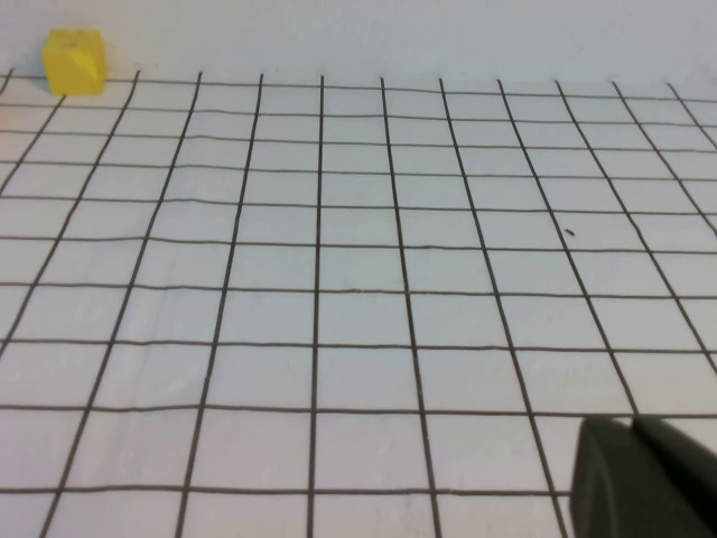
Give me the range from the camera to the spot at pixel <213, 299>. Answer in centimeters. 38.8 centimeters
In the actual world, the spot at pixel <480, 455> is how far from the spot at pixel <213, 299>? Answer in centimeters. 17.0 centimeters
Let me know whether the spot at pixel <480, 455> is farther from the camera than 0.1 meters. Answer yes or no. yes
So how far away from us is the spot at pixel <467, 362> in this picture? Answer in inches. 14.4 inches
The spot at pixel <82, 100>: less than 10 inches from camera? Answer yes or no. no
